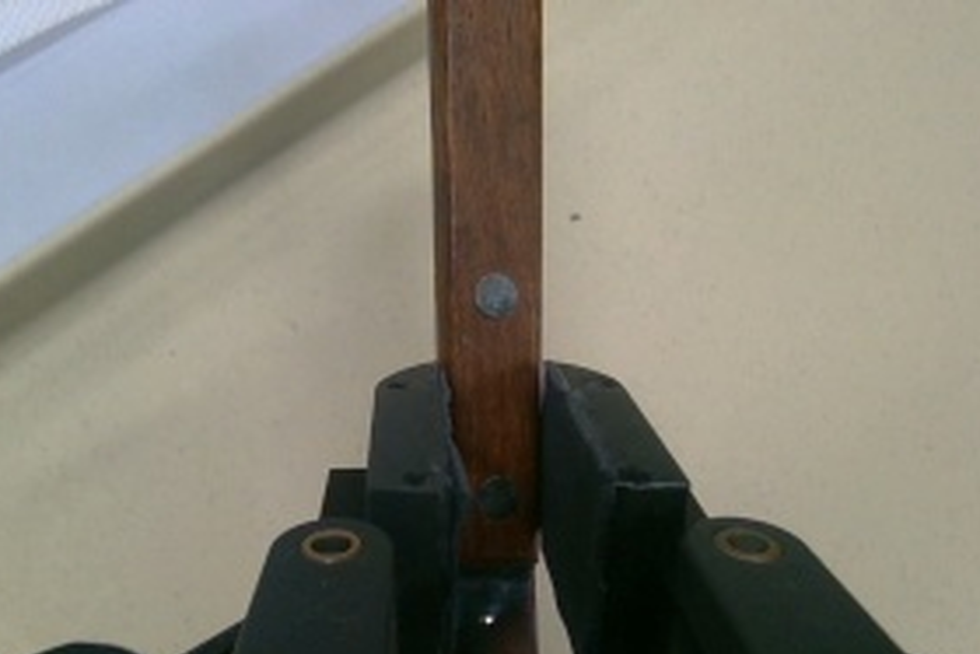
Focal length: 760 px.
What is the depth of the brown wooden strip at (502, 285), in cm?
9.4
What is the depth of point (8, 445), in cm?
13.0
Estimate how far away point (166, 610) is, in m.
0.128
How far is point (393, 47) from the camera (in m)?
0.154
